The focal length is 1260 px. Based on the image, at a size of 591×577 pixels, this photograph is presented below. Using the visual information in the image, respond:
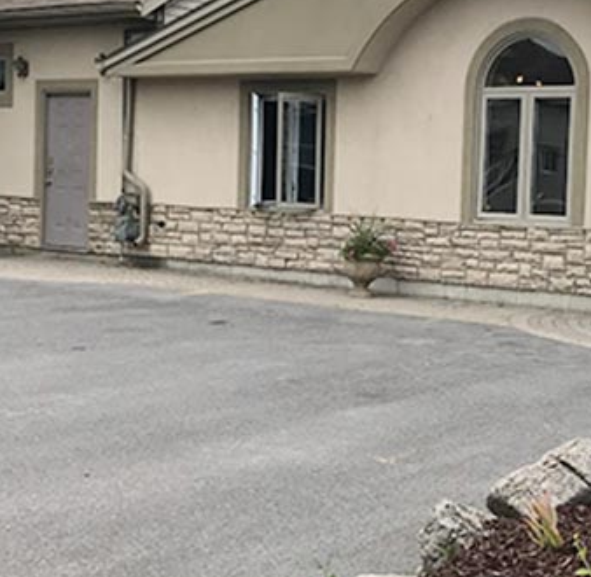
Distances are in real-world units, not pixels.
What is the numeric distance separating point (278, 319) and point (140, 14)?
634 cm

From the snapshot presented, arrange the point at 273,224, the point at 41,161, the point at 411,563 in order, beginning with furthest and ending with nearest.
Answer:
the point at 41,161 → the point at 273,224 → the point at 411,563

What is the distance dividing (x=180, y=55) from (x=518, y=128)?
487cm

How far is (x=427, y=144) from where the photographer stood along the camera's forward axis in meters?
14.4

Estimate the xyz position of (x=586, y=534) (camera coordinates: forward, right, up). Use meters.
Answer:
(3.97, 0.92, -0.77)

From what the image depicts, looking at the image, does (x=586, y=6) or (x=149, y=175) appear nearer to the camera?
(x=586, y=6)

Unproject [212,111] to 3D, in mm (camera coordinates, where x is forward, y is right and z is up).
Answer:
(16485, -1080, 2313)

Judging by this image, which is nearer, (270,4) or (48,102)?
(270,4)

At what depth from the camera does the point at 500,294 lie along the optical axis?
13.9m

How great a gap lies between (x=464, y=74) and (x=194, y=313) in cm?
407

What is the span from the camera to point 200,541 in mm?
5374

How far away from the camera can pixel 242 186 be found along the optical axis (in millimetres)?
16223

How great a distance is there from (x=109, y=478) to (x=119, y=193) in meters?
11.6

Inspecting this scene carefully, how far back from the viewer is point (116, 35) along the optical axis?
17853 mm

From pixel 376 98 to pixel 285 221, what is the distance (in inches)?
79.4

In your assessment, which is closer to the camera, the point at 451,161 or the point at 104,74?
the point at 451,161

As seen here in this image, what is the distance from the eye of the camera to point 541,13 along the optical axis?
43.9 ft

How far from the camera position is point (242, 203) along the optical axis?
1627 cm

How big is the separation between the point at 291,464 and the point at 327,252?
8.82 meters

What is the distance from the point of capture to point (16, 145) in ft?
62.9

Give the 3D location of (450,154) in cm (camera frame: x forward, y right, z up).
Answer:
(1418, 175, 151)

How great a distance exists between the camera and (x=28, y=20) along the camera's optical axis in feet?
60.5

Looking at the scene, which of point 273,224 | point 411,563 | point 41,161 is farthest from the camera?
point 41,161
